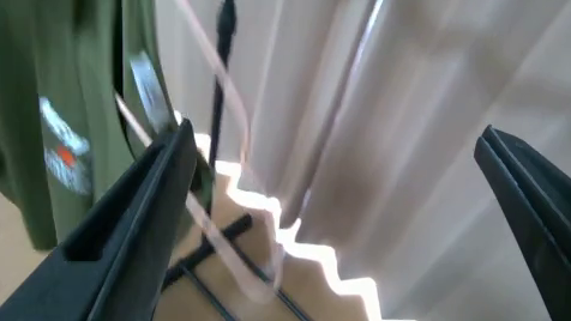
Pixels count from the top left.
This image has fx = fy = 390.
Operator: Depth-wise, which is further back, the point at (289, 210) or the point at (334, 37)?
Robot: The point at (289, 210).
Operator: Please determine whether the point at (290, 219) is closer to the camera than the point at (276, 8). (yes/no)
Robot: No.
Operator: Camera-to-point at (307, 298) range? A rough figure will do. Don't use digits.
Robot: One thousand one hundred forty-five millimetres.
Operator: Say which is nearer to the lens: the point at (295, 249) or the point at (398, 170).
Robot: The point at (398, 170).
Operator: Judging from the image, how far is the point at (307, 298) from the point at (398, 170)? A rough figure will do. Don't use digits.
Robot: Five hundred four millimetres.
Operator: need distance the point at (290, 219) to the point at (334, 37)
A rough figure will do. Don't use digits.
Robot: Six hundred sixty millimetres.
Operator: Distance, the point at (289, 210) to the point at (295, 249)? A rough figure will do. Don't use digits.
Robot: One hundred twenty-five millimetres.
